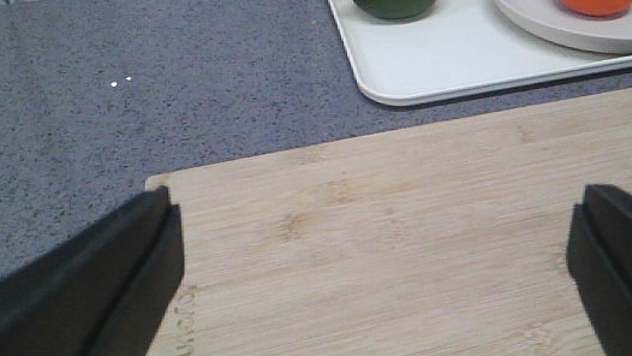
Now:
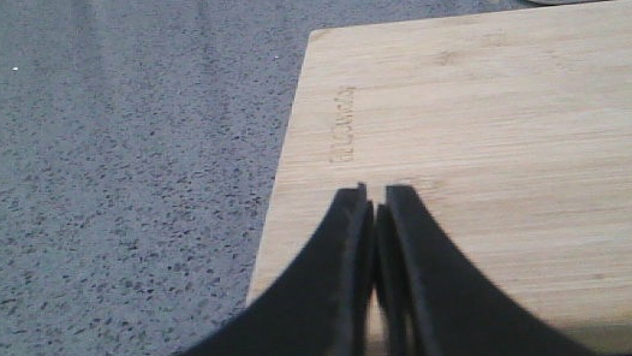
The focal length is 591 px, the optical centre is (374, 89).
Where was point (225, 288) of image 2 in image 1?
out of view
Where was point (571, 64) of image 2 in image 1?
[408, 234]
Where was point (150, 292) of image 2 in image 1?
out of view
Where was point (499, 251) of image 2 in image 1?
out of view
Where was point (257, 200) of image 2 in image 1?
out of view
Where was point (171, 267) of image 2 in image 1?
out of view
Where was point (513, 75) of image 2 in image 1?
[355, 255]
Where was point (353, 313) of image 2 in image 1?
on the gripper
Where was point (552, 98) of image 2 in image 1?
[390, 293]
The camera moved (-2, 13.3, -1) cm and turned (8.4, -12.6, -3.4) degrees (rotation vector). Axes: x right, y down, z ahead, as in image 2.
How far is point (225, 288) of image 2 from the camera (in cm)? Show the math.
Same point in image 1: out of view, so can't triangulate
Depth by eye ~ 20.3 cm
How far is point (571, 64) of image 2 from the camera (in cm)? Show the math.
Same point in image 1: (408, 234)
Lens distortion: small
Corrected for the turn = (408, 234) rotated by (-8.4, 12.6, 3.4) degrees = (535, 344)
Shift in y = 344 - 64 = 280 px
Pixels from centre = 344 - 89 = 255 px
Depth = (focal length * move down - pixels from centre * move ahead) / shift = (591 * 13.3 - 255 * (-1)) / 280 = (7860.3 - (-255)) / 280 = 8115.3 / 280 = 29.0 cm
